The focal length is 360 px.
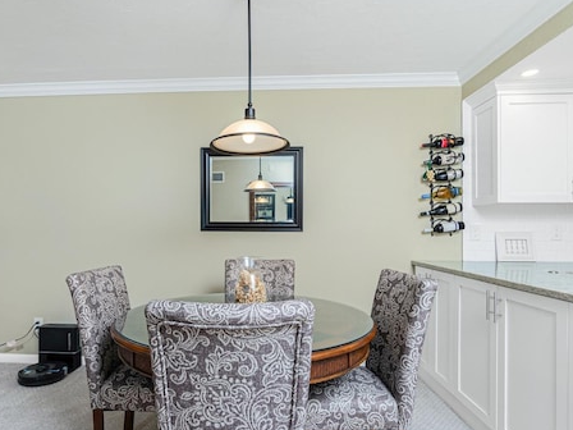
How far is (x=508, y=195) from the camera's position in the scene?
268 centimetres

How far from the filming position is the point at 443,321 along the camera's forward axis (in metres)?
2.51

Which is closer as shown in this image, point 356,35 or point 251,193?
point 356,35

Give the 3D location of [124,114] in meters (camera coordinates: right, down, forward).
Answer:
(-1.39, -0.85, 2.99)

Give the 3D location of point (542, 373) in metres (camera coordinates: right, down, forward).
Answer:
(1.08, 0.68, 1.63)

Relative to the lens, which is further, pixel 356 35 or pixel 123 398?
pixel 356 35

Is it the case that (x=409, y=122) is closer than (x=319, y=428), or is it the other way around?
(x=319, y=428)

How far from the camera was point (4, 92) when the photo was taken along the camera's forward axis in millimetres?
2938

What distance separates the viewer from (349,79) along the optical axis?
304 cm

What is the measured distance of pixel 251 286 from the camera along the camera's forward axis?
1.61 metres

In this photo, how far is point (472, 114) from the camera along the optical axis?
9.99ft

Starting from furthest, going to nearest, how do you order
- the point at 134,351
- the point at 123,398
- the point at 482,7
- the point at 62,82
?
the point at 62,82, the point at 482,7, the point at 123,398, the point at 134,351

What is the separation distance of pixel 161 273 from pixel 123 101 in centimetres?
149

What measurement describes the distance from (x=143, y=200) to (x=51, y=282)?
1.08 metres

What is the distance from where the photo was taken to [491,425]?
1939 millimetres

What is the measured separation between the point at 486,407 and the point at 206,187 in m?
2.34

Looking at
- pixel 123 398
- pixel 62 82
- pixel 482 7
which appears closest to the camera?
pixel 123 398

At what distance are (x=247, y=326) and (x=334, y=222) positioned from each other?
219cm

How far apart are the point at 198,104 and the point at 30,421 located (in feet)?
8.34

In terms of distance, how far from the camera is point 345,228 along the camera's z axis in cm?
303

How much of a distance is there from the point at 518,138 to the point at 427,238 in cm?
92

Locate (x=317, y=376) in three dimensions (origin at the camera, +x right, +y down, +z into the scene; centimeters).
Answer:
(10, 56, 123)

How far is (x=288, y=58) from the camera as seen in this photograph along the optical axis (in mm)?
2681
